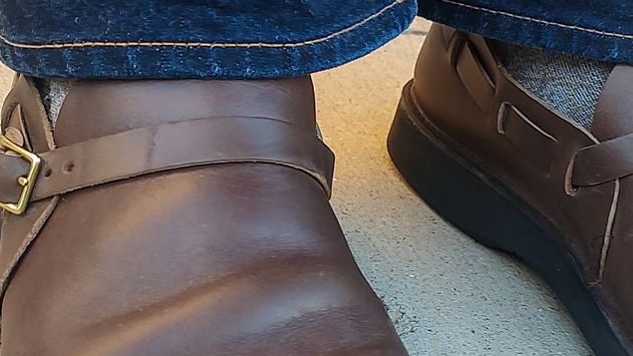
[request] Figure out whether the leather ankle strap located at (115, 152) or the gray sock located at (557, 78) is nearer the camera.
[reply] leather ankle strap
